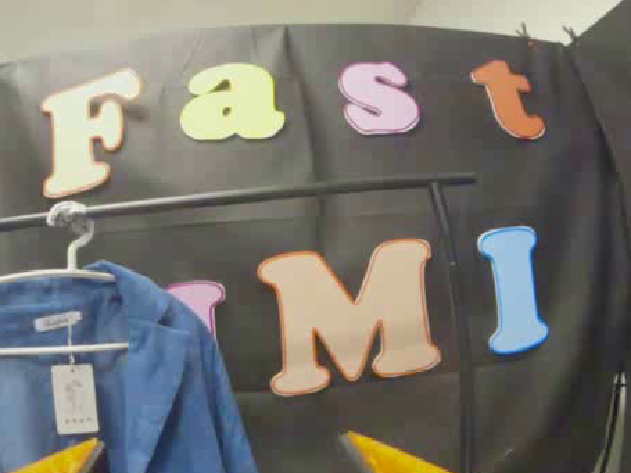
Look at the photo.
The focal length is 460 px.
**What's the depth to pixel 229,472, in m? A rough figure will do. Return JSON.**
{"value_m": 0.51}

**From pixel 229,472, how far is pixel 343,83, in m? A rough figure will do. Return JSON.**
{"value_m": 1.01}

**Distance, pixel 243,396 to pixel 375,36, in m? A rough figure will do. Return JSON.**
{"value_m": 1.13}

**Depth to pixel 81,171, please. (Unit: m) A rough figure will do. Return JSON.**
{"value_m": 0.90}

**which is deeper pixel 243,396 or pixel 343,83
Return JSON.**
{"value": "pixel 343,83"}

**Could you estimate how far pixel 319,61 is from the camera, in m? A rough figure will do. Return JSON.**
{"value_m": 1.12}

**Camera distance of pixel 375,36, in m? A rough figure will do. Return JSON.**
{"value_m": 1.19}

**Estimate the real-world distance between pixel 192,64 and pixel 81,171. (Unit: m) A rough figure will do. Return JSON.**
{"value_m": 0.44}

